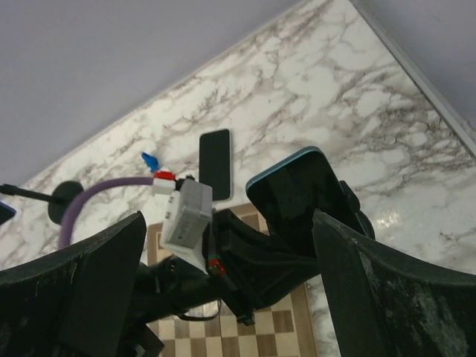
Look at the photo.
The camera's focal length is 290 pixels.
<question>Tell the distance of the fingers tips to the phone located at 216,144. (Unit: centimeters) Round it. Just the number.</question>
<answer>45</answer>
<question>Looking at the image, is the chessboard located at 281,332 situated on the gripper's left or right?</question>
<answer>right</answer>
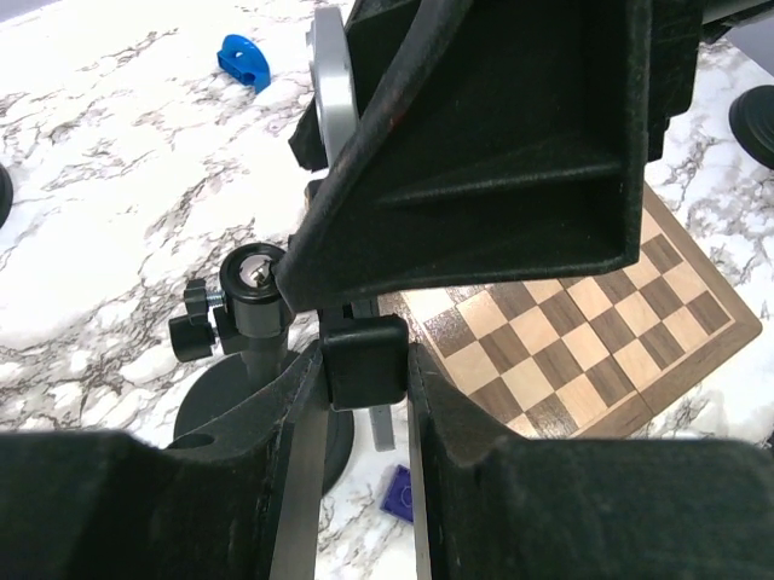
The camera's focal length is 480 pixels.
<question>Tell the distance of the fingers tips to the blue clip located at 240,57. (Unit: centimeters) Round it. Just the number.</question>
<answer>38</answer>
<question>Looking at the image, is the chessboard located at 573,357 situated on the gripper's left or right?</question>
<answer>right</answer>
